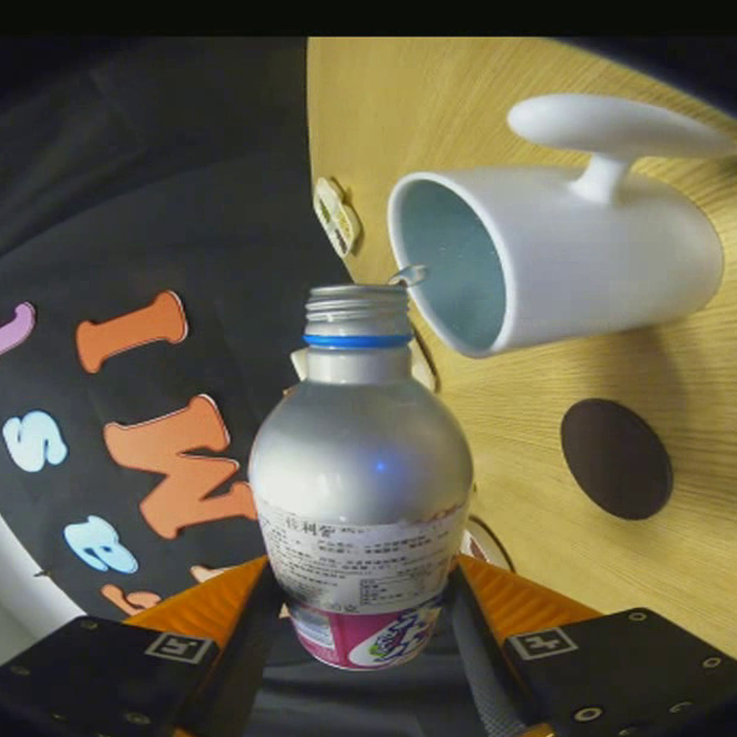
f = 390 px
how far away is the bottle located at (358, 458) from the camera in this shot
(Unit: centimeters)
It's about 9.1cm away.
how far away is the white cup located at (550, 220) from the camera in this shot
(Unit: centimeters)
It's about 7.2cm away.
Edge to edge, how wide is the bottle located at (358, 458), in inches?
Roughly 2.3in.
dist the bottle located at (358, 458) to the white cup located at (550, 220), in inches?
Roughly 3.2in.
